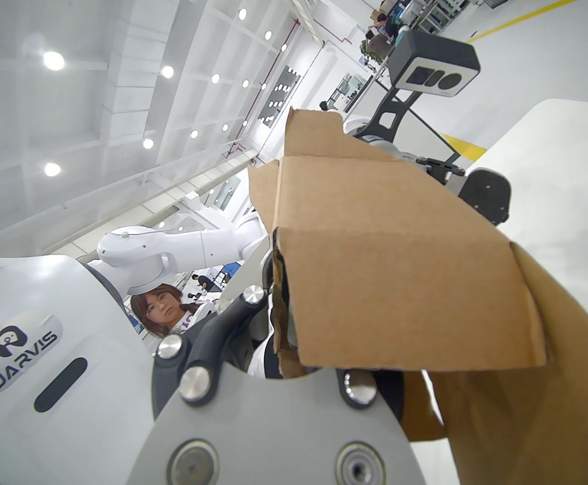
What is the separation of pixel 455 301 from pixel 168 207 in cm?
638.4

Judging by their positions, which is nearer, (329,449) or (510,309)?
(329,449)

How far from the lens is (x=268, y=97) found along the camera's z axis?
251.87 inches

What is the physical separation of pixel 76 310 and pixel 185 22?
17.498ft

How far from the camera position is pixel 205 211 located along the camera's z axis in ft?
19.32

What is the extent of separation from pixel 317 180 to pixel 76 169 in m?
5.30

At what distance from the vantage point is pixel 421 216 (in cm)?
9.0

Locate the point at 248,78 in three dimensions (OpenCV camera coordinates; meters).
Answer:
(-1.164, -4.203, 6.031)

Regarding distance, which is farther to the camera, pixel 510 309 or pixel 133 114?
pixel 133 114

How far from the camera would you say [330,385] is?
5.6 cm

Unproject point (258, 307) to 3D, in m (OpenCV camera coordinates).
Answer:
(-0.012, 0.029, 0.082)

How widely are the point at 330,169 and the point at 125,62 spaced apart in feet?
16.46

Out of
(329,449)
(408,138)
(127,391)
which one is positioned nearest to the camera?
(329,449)

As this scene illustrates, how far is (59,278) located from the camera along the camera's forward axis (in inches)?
11.52

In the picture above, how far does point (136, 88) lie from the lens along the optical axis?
12.445 feet

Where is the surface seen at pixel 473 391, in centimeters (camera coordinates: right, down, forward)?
(6.4, 5.7, 6.8)

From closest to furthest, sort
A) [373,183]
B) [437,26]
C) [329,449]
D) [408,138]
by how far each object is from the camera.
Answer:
1. [329,449]
2. [373,183]
3. [408,138]
4. [437,26]

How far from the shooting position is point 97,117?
11.801 ft

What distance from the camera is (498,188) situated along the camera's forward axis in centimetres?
16.4

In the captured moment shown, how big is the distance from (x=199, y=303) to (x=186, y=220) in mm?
5400

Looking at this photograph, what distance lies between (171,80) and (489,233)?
5.55m

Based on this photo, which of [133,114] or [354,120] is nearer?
[354,120]

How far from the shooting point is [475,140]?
3.762 feet
